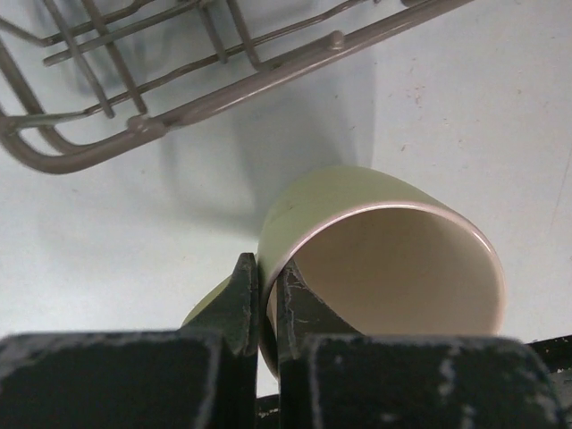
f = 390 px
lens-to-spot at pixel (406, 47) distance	8.4 in.
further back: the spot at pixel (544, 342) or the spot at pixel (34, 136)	The spot at pixel (544, 342).
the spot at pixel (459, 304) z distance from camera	5.7 in.
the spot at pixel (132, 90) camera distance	6.8 in.
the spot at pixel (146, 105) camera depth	7.1 in.
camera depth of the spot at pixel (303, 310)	3.5 in.
